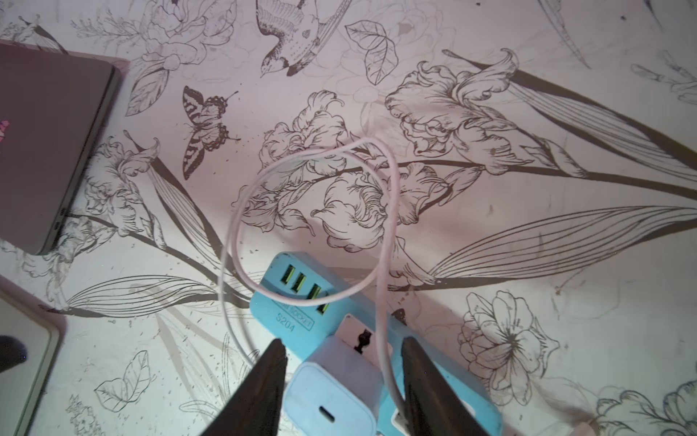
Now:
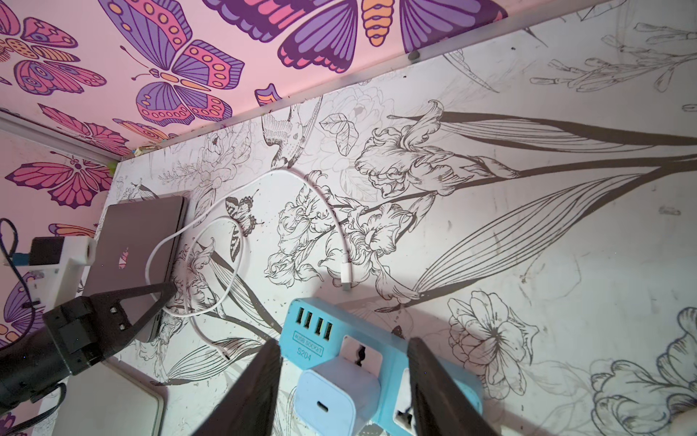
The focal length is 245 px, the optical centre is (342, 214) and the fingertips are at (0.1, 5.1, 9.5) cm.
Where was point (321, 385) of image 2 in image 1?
[328, 386]
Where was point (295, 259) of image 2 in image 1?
[279, 200]
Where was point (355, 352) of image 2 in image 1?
[357, 336]
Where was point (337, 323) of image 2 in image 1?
[338, 296]
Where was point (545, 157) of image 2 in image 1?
[620, 164]
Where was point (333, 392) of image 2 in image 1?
[344, 398]
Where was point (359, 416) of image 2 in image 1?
[373, 430]
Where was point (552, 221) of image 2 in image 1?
[607, 238]
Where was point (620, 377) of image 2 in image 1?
[626, 405]
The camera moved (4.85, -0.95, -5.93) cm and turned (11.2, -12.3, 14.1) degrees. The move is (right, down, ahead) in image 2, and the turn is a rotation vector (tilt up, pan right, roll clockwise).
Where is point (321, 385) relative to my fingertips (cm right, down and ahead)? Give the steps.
Same point in image 1: (328, 386)
Lens distortion: small
Without the rotation = (328, 386) rotated by (-11.2, 12.3, -14.1) degrees = (442, 468)
Shift in x = 442 - 321 = 121 px
Pixels from centre = 442 - 342 = 100 px
Depth = (focal length × move right - pixels from centre × move ahead) / shift = (245 × 4.85 - 100 × (-5.93)) / 121 = (1188.25 - (-593)) / 121 = 1781.25 / 121 = 14.7 cm
Right of the camera ≈ -1.3 cm
Down from the camera ≈ 9.6 cm
From the fingertips = (right, down, depth) - fingertips = (-1.3, 9.6, 14.7) - (0.1, 5.1, 9.5) = (-1.4, 4.5, 5.2) cm
Between the fingers? no
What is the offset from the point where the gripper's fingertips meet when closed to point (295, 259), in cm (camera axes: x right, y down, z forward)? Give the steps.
Same point in image 1: (279, 200)
Lens distortion: small
Without the rotation = (279, 200) rotated by (-11.2, 12.3, -14.1) degrees = (337, 257)
Shift in x = 337 - 295 = 42 px
Pixels from centre = 337 - 342 = -5 px
Depth = (focal length × move right - pixels from centre × move ahead) / shift = (245 × 4.85 - (-5) × (-5.93)) / 42 = (1188.25 - 29.65) / 42 = 1158.6 / 42 = 27.6 cm
Right of the camera ≈ -5.3 cm
Down from the camera ≈ 4.8 cm
From the fingertips = (right, down, depth) - fingertips = (-5.3, 4.8, 27.6) - (0.1, 5.1, 9.5) = (-5.4, -0.3, 18.1) cm
Between the fingers? no
